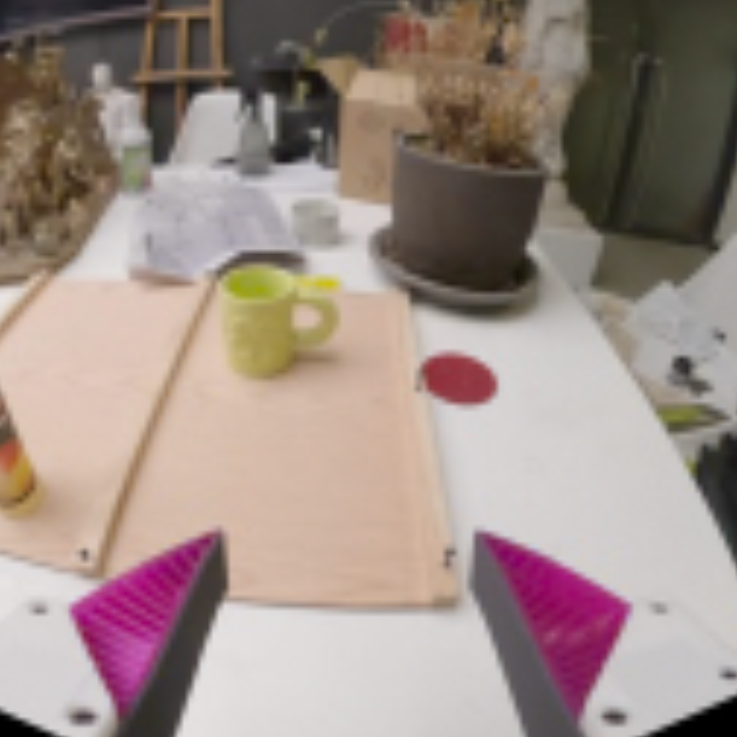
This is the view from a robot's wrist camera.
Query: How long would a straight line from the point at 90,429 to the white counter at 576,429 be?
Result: 20.3 inches
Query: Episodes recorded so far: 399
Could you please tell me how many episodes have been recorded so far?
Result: So far, 399 episodes have been recorded.
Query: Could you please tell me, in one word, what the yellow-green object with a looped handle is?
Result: Mug
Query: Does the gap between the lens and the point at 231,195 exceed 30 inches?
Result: yep
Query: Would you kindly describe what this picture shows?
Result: A gripper with two pink-lined fingers reaches over a white table holding a wooden board, a yellow-green mug, a red disc, papers and a large pot of dried plants.
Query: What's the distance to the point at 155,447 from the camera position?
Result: 17.8 inches
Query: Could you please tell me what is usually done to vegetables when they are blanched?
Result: Boiled briefly, then cooled quickly
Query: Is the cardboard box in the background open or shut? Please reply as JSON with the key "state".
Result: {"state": "open"}
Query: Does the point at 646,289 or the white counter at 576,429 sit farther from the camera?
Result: the point at 646,289
